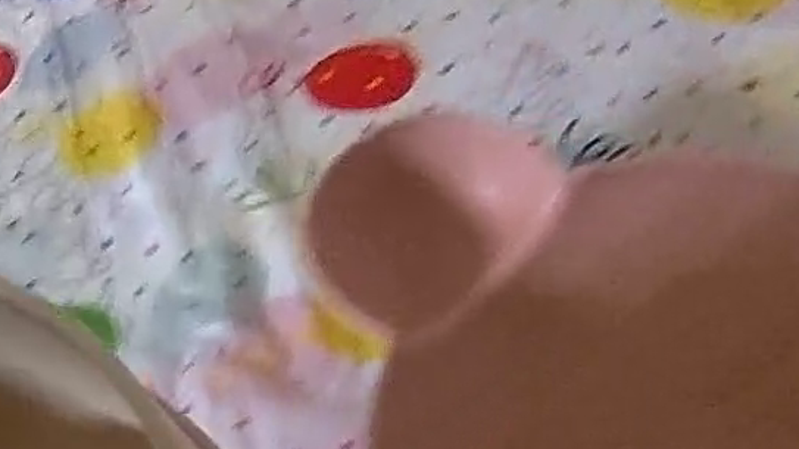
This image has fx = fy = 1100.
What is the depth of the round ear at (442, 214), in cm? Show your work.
Physical span: about 5.6 cm
Edges: (361, 142), (511, 275)
Apparent span = sqrt((511 - 361)^2 + (275 - 142)^2) = 200 px
Distance from the camera = focal length * physical span / apparent span = 1100 * 5.6 / 200 = 30.8 cm
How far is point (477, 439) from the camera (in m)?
0.27
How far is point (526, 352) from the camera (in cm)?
28.4
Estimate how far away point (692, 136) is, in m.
0.34
